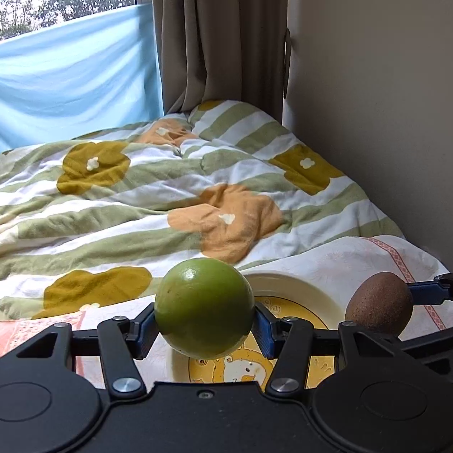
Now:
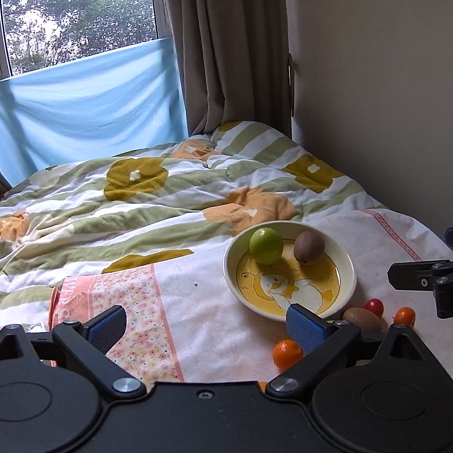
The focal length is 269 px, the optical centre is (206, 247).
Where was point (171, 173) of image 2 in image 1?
[133, 163]
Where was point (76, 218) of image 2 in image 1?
[24, 217]
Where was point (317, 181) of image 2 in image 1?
[310, 179]
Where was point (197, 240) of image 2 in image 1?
[157, 255]
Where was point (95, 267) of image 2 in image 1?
[39, 283]
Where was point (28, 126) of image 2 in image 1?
out of view
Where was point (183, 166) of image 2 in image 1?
[149, 154]
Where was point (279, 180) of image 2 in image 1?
[265, 176]
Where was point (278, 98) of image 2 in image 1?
[269, 77]
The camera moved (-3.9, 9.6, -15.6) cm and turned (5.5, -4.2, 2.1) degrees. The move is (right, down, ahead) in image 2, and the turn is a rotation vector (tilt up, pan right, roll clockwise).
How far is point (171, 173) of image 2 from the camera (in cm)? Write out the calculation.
In image 1: (133, 163)
Lens distortion: too large to triangulate
Depth ≈ 93.1 cm
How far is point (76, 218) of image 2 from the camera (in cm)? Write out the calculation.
In image 1: (24, 217)
Lens distortion: too large to triangulate
Depth ≈ 85.3 cm
